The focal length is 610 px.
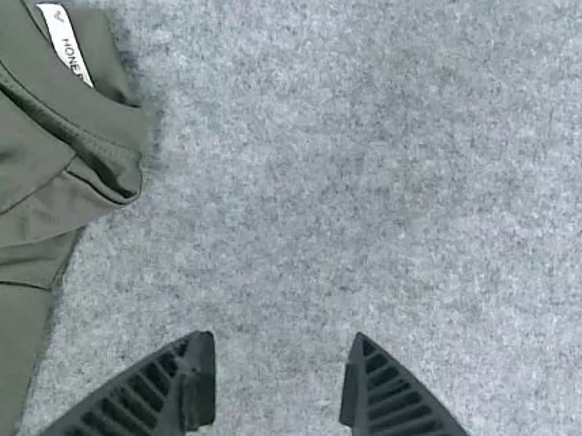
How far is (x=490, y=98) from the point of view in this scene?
0.329 meters

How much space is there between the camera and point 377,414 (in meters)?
0.108

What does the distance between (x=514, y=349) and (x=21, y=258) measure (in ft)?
0.835

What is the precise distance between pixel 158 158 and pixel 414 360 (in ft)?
0.542

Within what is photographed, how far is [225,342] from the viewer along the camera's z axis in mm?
292

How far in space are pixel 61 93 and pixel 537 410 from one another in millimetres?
291

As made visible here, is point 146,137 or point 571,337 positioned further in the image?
point 571,337

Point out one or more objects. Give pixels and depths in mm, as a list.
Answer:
- white neck label [68, 41]: 258 mm

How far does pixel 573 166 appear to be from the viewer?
34.2cm

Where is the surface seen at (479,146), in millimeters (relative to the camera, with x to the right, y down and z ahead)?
(97, -37, 327)

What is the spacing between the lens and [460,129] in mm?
324

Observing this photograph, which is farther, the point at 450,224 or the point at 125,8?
the point at 450,224

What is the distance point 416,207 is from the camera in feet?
1.043

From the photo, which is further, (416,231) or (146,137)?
(416,231)

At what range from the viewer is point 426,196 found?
319 millimetres

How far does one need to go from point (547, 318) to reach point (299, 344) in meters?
0.139

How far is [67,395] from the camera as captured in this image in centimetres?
27.2

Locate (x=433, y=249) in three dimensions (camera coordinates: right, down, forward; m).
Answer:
(0.073, 0.016, 0.321)
